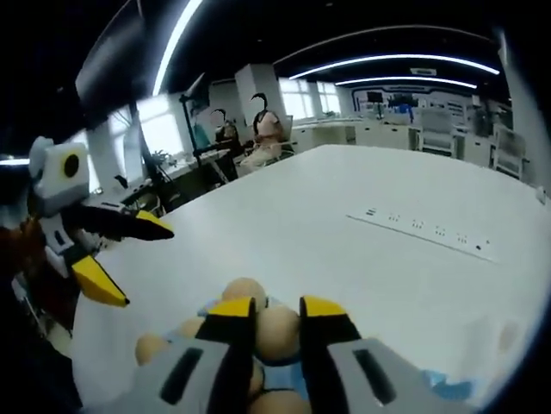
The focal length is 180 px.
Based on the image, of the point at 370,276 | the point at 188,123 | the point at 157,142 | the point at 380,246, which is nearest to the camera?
the point at 370,276

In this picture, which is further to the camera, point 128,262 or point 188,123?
point 188,123

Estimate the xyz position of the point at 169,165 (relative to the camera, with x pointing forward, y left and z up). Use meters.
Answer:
(2.535, 1.800, 0.801)

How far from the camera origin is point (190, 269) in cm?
25.2

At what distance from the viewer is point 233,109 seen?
418.5cm

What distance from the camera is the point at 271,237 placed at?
287 millimetres

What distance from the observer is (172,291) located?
215 millimetres

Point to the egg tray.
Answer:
(430,379)

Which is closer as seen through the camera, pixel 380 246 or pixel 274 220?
pixel 380 246

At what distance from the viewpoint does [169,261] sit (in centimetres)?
28.1

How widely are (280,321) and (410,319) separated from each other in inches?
4.99

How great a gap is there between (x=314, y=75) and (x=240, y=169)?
17.517ft

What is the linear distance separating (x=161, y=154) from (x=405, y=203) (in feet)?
10.96

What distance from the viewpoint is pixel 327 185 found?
1.378 feet

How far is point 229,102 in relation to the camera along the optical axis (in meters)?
4.05

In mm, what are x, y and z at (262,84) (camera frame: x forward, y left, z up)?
(3410, 364, 3000)

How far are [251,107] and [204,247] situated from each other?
4291 millimetres

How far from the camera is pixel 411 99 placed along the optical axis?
10.242ft
